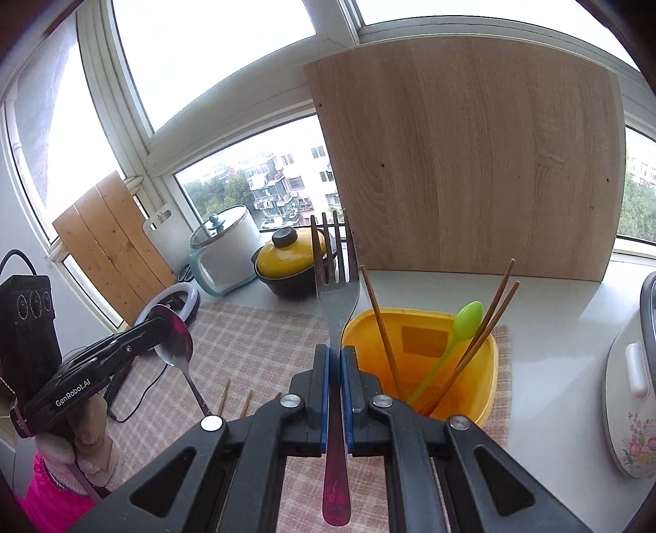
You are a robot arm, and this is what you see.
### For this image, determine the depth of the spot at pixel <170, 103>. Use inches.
17.7 inches

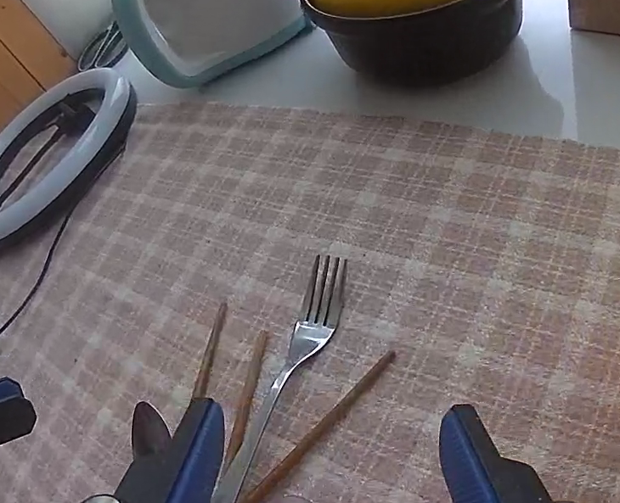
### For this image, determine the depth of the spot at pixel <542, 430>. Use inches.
8.3 inches

